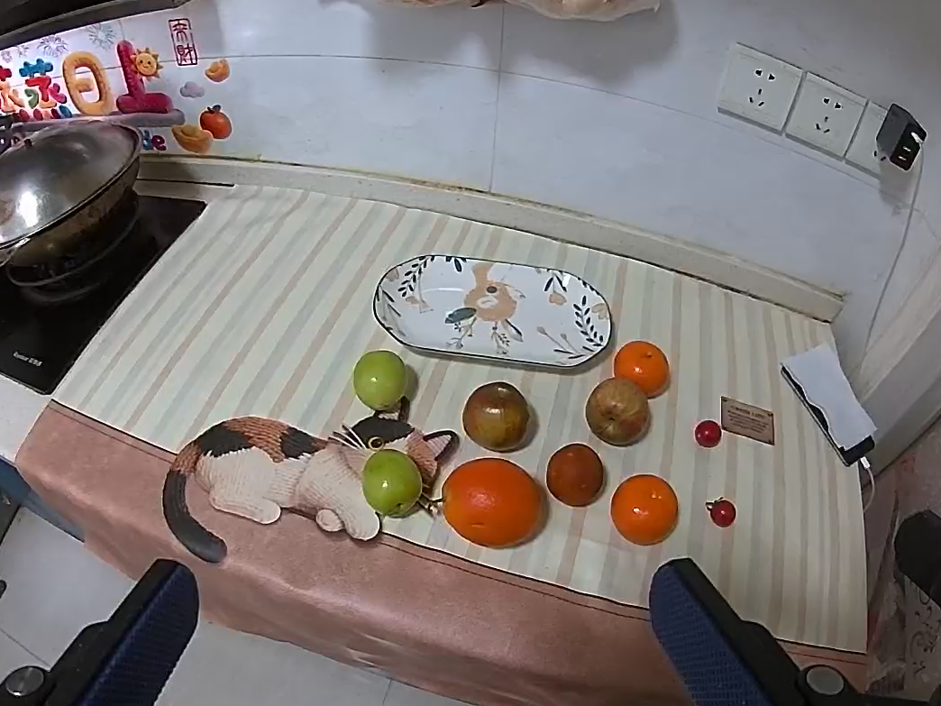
Suppose a robot drags the printed cat a little to the left. Relative to the image, is that toward the centre or away from the centre? Return JSON.
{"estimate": "away from the centre"}

If the arm's fingers were set just wide enough for the green fruit seen at [389, 474], would they be too wide for the plate seen at [505, 312]? Return JSON.
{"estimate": "no"}

If I push the printed cat from its left side, will it move toward the centre or away from the centre of the photo? Return JSON.
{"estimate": "toward the centre"}

